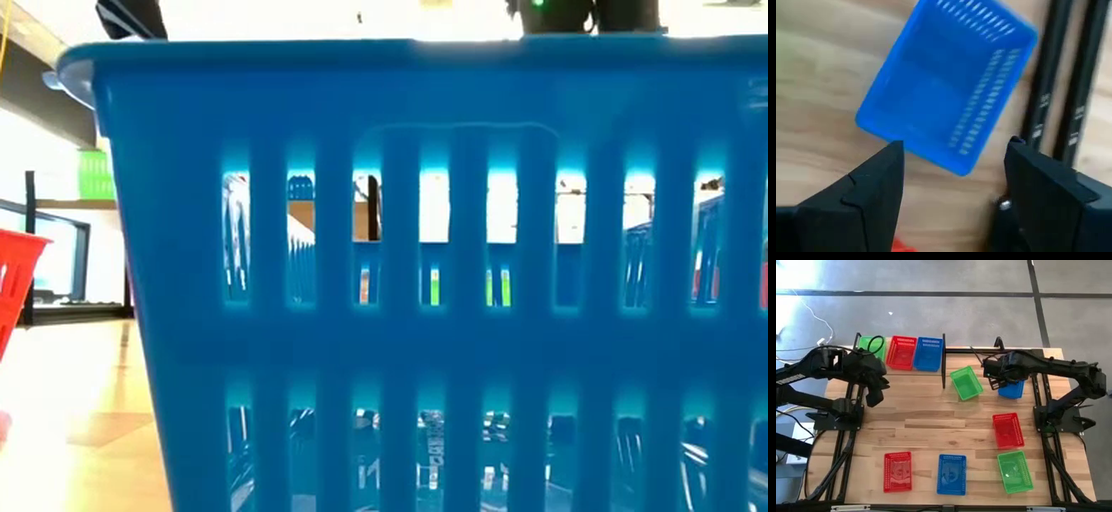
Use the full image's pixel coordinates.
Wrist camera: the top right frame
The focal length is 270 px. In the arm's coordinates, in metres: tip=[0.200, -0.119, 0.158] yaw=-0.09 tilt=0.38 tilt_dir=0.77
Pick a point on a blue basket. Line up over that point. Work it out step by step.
Blue basket: pixel (946, 71)
Spot straight below the gripper: (898, 110)
Gap right in the image ≈ 0.052 m
Gap up in the image ≈ 0.042 m
Image right, in the arm's axes = (cos(yaw), sin(yaw)) = (cos(-0.09), sin(-0.09)) = (0.996, -0.090)
Image up, in the arm's axes = (-sin(yaw), cos(yaw)) = (0.090, 0.996)
Move = gap right × image right + gap up × image up = 0.052 × (0.996, -0.090) + 0.042 × (0.090, 0.996) = (0.056, 0.037) m
Goal = tip + move = (0.200, -0.119) + (0.056, 0.037) = (0.256, -0.082) m
Distance to move = √(0.056² + 0.037²) = 0.067 m
Lined up to begin with (within 0.02 m)? 0.067 ≥ 0.02, so no
